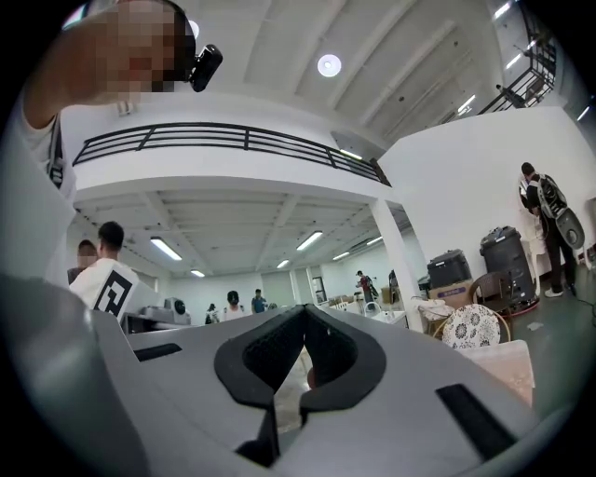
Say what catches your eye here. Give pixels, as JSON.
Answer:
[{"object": "table", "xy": [498, 364]}]

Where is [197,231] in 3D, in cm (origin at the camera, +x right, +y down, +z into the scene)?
(-201.2, -11.1, 233.6)

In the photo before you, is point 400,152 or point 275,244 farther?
point 275,244

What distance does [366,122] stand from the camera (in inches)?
155.96

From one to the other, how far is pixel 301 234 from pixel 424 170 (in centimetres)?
308.0

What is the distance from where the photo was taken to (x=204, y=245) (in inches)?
115.79

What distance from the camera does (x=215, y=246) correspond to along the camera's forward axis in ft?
10.191

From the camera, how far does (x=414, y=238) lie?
422.6 cm

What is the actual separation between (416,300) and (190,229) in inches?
139.79

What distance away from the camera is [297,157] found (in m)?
1.952

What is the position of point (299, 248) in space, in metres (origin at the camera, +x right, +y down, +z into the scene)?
(-0.080, 0.296, 3.736)

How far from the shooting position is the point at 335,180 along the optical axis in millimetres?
1835

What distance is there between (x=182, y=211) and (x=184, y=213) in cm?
9.0

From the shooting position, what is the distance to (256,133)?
190.7cm

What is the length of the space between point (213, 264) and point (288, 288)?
10.499 feet

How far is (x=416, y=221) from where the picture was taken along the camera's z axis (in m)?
2.281

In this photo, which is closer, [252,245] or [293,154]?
[293,154]

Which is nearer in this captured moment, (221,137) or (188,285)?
(221,137)
